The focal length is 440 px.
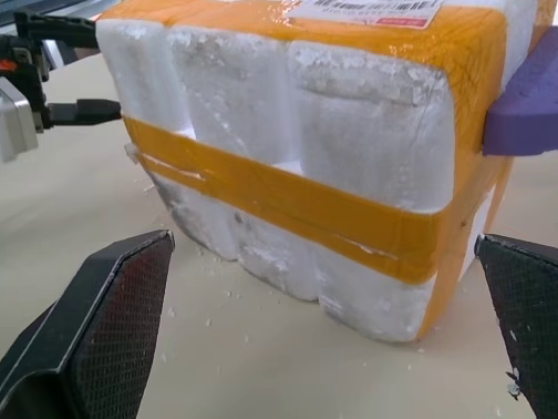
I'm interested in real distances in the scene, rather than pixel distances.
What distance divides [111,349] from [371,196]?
147 mm

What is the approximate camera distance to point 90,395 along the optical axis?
0.196ft

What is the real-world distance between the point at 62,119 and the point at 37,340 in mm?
356

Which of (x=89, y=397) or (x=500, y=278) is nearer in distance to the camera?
(x=89, y=397)

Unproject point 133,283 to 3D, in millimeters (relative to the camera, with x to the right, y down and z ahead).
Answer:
(-26, 13, 76)

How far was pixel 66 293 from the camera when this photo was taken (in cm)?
6.9

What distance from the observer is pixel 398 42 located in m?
0.153

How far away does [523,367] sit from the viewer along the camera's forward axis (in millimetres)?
83

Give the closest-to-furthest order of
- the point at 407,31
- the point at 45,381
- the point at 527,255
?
the point at 45,381 → the point at 527,255 → the point at 407,31

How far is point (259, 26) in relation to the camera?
192 mm

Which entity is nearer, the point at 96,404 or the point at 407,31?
the point at 96,404

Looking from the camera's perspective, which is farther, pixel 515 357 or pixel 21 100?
pixel 21 100

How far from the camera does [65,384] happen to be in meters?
0.056

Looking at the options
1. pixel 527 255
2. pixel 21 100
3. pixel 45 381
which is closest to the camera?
pixel 45 381

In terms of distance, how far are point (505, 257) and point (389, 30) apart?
102 mm

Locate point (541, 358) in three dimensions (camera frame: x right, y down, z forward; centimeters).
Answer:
(4.7, 2.6, 7.8)

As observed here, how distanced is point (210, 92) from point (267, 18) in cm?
5.0

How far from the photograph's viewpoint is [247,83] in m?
0.205

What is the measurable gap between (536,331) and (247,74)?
0.160m

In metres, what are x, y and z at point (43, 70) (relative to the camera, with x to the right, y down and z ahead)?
(-0.184, -0.109, 0.334)

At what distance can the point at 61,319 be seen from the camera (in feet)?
0.207

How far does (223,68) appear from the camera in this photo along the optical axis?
210mm
